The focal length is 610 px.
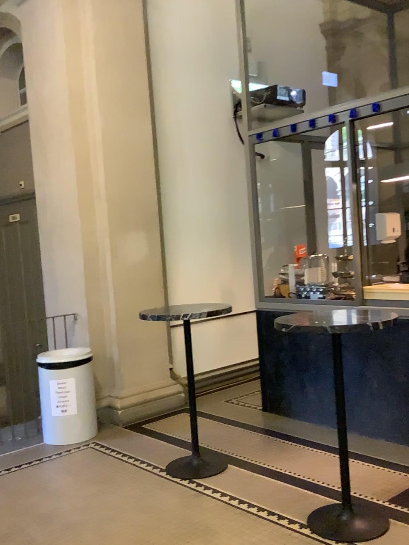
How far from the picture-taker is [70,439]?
4.80 m

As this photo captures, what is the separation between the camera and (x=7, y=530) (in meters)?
3.46

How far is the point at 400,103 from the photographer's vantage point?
4.15 m

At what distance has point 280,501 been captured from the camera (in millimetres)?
3539

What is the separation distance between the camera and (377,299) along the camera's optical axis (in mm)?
4487

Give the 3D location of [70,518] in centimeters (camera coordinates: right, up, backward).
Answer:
(-78, -142, -354)

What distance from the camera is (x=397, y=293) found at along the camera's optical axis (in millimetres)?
4452

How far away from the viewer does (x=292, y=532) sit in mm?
3148

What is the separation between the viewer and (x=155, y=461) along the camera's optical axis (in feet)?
14.2

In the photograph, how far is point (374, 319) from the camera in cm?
447

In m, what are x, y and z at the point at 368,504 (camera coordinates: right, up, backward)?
(0.93, -1.30, -3.39)

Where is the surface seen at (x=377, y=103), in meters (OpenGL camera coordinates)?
(1.24, 1.21, -4.31)
